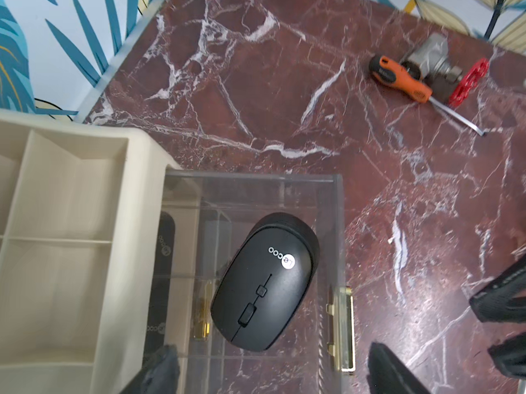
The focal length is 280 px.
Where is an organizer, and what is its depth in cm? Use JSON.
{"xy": [27, 288], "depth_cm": 13.9}
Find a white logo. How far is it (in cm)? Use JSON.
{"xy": [287, 259], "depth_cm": 19.6}
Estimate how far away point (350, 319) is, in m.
0.171
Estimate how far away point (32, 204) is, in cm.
14.3
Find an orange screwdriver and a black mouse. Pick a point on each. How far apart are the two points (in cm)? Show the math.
Orange screwdriver: at (389, 72), depth ≈ 41.8 cm
Black mouse: at (265, 281), depth ≈ 19.5 cm
Gap across the image ≈ 29.6 cm
Depth gap = 41.8 − 19.5 = 22.3 cm
Distance = √(gap across the image² + depth gap²) = √(29.6² + 22.3²) = 37.1 cm
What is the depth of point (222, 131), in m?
0.434
